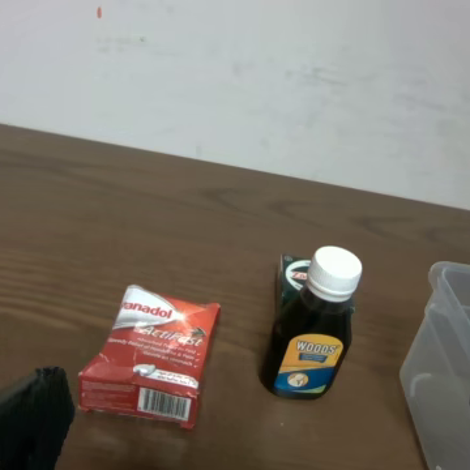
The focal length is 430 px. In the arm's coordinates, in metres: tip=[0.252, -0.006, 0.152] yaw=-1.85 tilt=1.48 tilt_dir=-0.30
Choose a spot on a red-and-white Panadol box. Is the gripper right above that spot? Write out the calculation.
Red-and-white Panadol box: at (141, 377)
Where the gripper would land: below the picture
Gap right in the picture ≈ -0.042 m
Gap up in the picture ≈ 0.103 m
Picture right, in the arm's axes = (cos(yaw), sin(yaw)) = (cos(-1.85), sin(-1.85)) = (-0.276, -0.961)
Picture up, in the arm's axes = (-sin(yaw), cos(yaw)) = (0.961, -0.276)
Move = gap right * picture right + gap up * picture up = -0.042 * (-0.276, -0.961) + 0.103 * (0.961, -0.276) = (0.111, 0.012) m
Target = tip + move = (0.252, -0.006) + (0.111, 0.012) = (0.363, 0.006) m
Length of the move = sqrt(0.111^2 + 0.012^2) = 0.112 m
Lined up (within 0.02 m)? 0.112 >= 0.02, so no
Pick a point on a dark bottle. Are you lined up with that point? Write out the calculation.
Dark bottle: at (312, 327)
Where the gripper would land: below the picture
Gap right in the picture ≈ 0.054 m
Gap up in the picture ≈ 0.129 m
Picture right, in the arm's axes = (cos(yaw), sin(yaw)) = (cos(-1.85), sin(-1.85)) = (-0.276, -0.961)
Picture up, in the arm's axes = (-sin(yaw), cos(yaw)) = (0.961, -0.276)
Move = gap right * picture right + gap up * picture up = 0.054 * (-0.276, -0.961) + 0.129 * (0.961, -0.276) = (0.109, -0.087) m
Target = tip + move = (0.252, -0.006) + (0.109, -0.087) = (0.361, -0.093) m
Length of the move = sqrt(0.109^2 + (-0.087)^2) = 0.139 m
Lined up (within 0.02 m)? 0.139 >= 0.02, so no
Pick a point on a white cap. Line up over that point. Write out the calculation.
White cap: at (334, 269)
Where the gripper would land: below the picture
Gap right in the picture ≈ 0.056 m
Gap up in the picture ≈ 0.137 m
Picture right, in the arm's axes = (cos(yaw), sin(yaw)) = (cos(-1.85), sin(-1.85)) = (-0.276, -0.961)
Picture up, in the arm's axes = (-sin(yaw), cos(yaw)) = (0.961, -0.276)
Move = gap right * picture right + gap up * picture up = 0.056 * (-0.276, -0.961) + 0.137 * (0.961, -0.276) = (0.116, -0.092) m
Target = tip + move = (0.252, -0.006) + (0.116, -0.092) = (0.368, -0.098) m
Length of the move = sqrt(0.116^2 + (-0.092)^2) = 0.148 m
Lined up already (within 0.02 m)? 0.148 >= 0.02, so no
